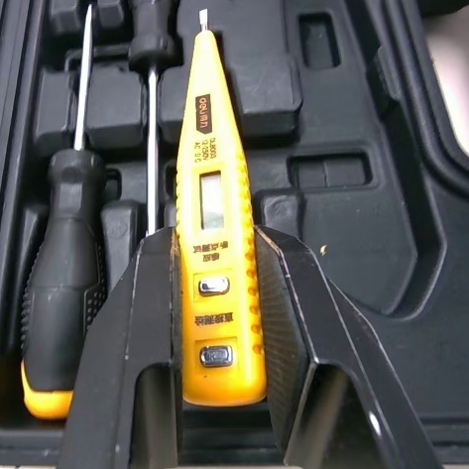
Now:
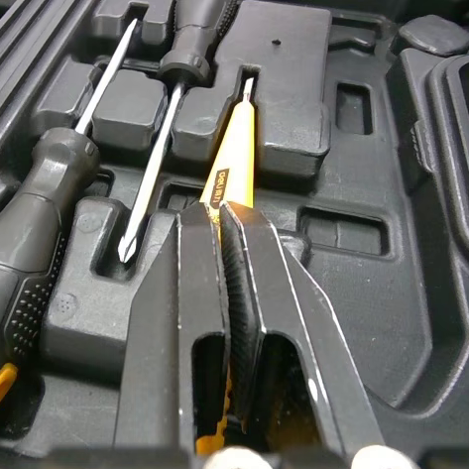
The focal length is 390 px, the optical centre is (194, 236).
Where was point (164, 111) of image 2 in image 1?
[146, 102]
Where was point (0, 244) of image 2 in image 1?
[56, 270]
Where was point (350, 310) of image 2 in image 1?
[346, 241]
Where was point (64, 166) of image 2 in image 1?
[80, 185]
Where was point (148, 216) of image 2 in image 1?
[161, 206]
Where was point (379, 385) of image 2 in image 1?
[378, 297]
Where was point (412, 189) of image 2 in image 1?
[384, 115]
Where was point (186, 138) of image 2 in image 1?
[174, 125]
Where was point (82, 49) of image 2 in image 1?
[51, 54]
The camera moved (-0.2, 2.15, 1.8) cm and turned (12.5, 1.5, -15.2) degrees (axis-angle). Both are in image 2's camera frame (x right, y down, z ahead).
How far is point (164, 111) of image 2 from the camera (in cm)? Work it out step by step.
Match in image 1: (146, 102)
Lens distortion: small
Corrected for the turn = (146, 102) rotated by (-12.5, -1.5, 15.2) degrees = (163, 182)
Shift in y = 182 - 111 = 71 px
Pixels from centre = 182 - 236 = -54 px
Depth = (focal length · move down - pixels from centre · move ahead) / shift = (390 · 2.15 - (-54) · 1.8) / 71 = (838.5 - (-97.2)) / 71 = 935.7 / 71 = 13.2 cm
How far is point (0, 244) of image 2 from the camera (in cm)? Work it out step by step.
Match in image 1: (56, 270)
Lens distortion: small
Corrected for the turn = (56, 270) rotated by (-12.5, -1.5, 15.2) degrees = (24, 317)
Shift in y = 317 - 244 = 73 px
Pixels from centre = 317 - 236 = 81 px
Depth = (focal length · move down - pixels from centre · move ahead) / shift = (390 · 2.15 - 81 · 1.8) / 73 = (838.5 - 145.8) / 73 = 692.7 / 73 = 9.5 cm
